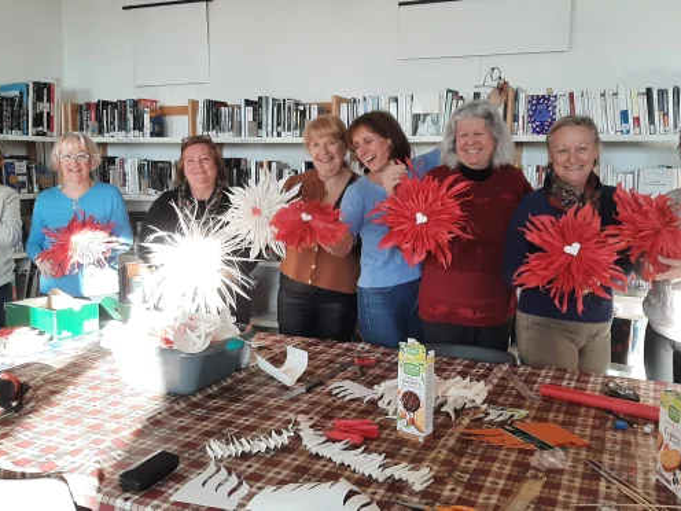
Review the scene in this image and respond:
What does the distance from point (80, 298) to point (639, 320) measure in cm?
305

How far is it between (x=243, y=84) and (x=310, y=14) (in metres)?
0.72

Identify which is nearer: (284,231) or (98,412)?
(98,412)

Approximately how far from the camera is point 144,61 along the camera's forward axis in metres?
5.17

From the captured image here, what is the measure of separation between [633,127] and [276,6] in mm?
2626

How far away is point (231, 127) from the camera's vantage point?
4.62 m

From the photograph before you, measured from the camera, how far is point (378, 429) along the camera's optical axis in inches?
62.1

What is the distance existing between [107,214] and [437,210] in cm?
166

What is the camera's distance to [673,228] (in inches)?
80.1

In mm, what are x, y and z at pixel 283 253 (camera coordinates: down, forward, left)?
(-7, 2068, 182)

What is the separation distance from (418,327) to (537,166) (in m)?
1.79

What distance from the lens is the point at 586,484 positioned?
1.33m

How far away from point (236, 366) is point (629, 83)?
3.10 meters

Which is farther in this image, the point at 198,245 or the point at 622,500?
the point at 198,245

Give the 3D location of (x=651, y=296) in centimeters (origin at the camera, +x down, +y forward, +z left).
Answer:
(15, 244, -116)

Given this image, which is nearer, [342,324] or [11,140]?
[342,324]

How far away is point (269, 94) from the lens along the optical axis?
4829 mm

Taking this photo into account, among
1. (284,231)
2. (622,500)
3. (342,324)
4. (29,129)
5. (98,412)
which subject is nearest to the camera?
(622,500)

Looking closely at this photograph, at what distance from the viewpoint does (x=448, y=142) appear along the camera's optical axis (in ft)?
8.00

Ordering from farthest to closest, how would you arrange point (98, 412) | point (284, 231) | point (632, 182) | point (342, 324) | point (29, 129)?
point (29, 129)
point (632, 182)
point (342, 324)
point (284, 231)
point (98, 412)

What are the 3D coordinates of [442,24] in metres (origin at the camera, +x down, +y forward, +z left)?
(-1.51, 4.24, -0.66)

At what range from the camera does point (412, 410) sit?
1547 millimetres

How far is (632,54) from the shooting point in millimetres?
3888
